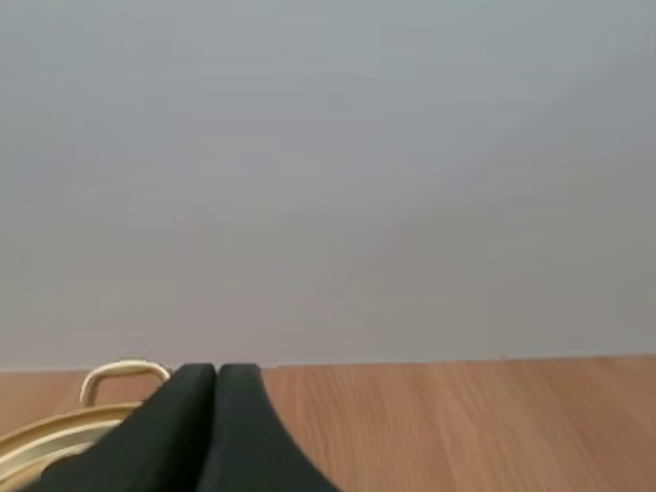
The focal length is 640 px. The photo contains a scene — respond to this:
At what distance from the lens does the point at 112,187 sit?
0.45 metres

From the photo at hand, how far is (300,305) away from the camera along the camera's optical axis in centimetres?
49.0

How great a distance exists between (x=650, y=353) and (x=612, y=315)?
0.152 ft

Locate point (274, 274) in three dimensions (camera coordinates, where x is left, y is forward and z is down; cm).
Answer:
(4.1, 48.0, 2.1)

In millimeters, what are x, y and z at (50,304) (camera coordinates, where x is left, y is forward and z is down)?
(218, 489, 46)

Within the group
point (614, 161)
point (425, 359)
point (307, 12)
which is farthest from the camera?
point (425, 359)

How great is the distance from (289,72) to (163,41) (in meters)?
0.09

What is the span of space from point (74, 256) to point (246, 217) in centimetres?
13.6

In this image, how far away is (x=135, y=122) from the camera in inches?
17.12

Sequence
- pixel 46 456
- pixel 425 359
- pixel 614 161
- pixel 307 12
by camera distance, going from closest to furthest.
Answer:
pixel 46 456 < pixel 307 12 < pixel 614 161 < pixel 425 359

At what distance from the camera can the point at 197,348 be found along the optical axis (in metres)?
0.51

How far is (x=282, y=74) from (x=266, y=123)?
35 mm

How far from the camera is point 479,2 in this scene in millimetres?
409

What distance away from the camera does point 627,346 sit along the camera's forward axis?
503mm

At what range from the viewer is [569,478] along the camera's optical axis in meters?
0.38

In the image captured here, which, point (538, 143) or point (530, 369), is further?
point (530, 369)

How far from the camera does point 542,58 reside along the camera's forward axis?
0.42 m

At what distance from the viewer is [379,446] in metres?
0.41

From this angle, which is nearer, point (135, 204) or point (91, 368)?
point (135, 204)

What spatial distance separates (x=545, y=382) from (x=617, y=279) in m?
0.09

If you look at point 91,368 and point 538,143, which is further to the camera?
point 91,368

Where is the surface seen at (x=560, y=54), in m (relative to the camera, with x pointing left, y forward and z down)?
(-0.151, 0.422, -0.125)

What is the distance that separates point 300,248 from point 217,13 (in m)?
0.17
